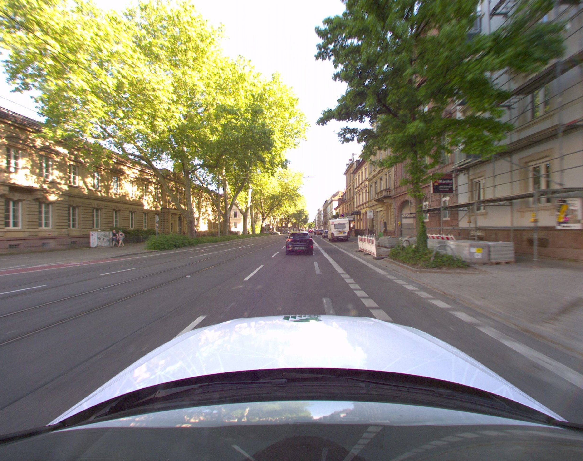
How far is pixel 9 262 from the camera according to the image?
13.8m

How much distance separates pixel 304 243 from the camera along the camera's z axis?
13.4 m

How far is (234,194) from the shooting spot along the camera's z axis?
4311cm

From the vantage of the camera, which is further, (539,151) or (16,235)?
(16,235)

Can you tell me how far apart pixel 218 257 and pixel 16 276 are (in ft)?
24.6

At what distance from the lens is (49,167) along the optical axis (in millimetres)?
22024

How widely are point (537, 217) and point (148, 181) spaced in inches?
1601

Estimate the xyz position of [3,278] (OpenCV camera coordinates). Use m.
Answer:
(-10.28, 1.69, 8.64)

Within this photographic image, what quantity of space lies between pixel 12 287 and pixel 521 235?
18223mm

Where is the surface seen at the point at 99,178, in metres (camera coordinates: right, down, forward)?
(-22.01, -5.88, 27.20)

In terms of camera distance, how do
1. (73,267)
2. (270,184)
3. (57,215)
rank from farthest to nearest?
(270,184) > (57,215) > (73,267)

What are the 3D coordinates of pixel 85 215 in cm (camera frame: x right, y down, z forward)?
(-2189, -157, 2531)

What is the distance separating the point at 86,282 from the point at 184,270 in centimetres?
286

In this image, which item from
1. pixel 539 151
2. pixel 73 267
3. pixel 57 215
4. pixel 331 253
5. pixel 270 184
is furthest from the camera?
pixel 270 184

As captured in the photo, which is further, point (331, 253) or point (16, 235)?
point (16, 235)

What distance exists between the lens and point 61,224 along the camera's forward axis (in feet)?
73.6

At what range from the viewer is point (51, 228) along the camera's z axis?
72.3ft

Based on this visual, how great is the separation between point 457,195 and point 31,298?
1688cm

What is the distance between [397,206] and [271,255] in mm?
15260

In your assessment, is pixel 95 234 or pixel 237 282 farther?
pixel 95 234

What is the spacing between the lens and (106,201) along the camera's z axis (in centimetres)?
2765

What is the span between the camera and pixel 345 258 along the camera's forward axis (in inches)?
481

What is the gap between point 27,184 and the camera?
1939 cm
